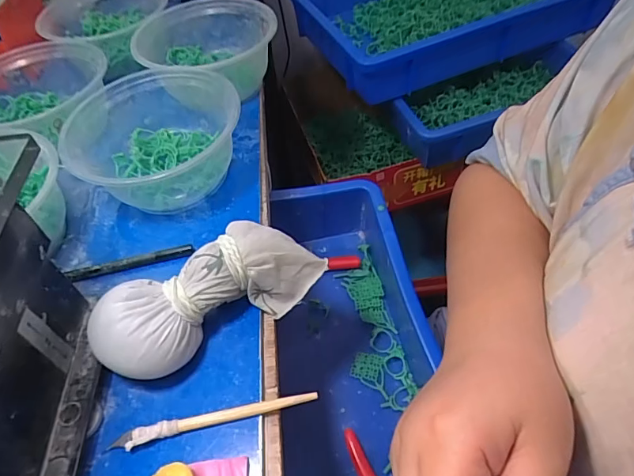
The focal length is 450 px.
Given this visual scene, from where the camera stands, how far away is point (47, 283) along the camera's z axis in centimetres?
25.8

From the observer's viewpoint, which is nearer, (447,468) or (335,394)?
(447,468)

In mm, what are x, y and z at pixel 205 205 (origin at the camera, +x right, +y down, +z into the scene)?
(-91, -26, 369)

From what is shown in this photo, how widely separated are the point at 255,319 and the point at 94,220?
6.69 inches

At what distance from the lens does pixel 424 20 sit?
651mm

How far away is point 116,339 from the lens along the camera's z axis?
248 millimetres

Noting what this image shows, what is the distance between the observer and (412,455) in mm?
180

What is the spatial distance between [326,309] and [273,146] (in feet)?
1.621

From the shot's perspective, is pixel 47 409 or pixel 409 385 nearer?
pixel 47 409

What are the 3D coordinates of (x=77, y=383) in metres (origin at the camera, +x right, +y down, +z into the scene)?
(-0.140, 0.085, 0.265)

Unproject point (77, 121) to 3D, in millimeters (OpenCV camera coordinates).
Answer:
(-193, -94, 364)

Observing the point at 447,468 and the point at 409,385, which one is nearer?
the point at 447,468

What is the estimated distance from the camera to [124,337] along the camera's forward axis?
24.8cm

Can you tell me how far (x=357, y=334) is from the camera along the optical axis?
44.1cm

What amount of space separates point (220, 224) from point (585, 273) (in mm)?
246

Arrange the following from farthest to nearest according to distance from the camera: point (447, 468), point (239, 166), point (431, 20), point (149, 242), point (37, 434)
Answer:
1. point (431, 20)
2. point (239, 166)
3. point (149, 242)
4. point (37, 434)
5. point (447, 468)

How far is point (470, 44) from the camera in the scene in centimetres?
57.6

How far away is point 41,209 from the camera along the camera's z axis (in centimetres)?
32.5

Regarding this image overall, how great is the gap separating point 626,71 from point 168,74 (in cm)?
32.6

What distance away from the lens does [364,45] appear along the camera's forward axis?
2.286ft

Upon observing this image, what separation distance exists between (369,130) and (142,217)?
0.511m

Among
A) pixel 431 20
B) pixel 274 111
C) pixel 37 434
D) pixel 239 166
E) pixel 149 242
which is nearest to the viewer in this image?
pixel 37 434

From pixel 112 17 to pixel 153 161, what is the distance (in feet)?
0.885
